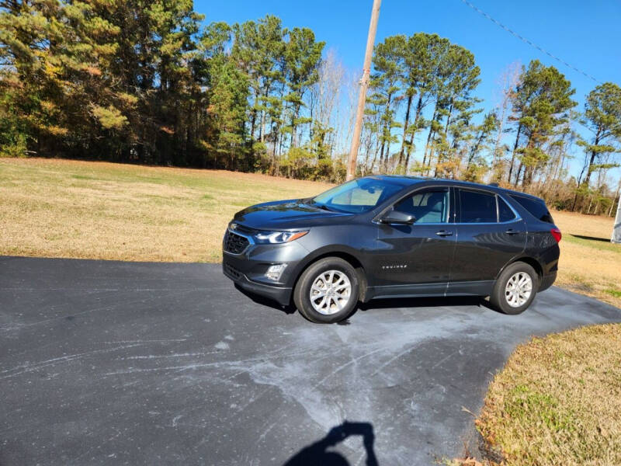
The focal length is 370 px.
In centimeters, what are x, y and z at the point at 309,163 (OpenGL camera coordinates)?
(-15, 877, -4622)

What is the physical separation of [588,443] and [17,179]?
57.0ft

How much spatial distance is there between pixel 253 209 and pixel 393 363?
2658 mm

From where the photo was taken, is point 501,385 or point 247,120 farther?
point 247,120

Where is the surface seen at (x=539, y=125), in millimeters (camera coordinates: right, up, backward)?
(26634, 12483, -42531)

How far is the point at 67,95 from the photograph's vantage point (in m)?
26.2

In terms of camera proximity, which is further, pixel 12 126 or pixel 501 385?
pixel 12 126

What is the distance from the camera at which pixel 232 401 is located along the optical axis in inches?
106

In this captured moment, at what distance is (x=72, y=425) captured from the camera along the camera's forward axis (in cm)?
230

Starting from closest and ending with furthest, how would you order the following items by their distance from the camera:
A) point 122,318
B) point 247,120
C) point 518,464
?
point 518,464, point 122,318, point 247,120

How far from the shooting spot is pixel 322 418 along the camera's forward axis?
264 centimetres

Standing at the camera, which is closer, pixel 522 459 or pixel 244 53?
pixel 522 459

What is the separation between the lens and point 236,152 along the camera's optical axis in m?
43.8

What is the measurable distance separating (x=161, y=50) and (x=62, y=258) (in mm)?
30837

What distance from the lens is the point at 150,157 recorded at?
35.7 metres

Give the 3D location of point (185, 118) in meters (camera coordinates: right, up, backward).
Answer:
(-12.81, 11.77, -37.66)

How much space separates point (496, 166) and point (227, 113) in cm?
3179

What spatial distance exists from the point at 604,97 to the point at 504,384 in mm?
53484

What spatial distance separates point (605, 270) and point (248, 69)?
45.0m

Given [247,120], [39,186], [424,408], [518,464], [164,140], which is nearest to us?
[518,464]

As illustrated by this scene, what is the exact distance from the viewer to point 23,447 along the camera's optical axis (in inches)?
82.6

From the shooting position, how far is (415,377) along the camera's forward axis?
10.9 ft

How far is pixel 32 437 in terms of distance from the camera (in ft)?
7.14
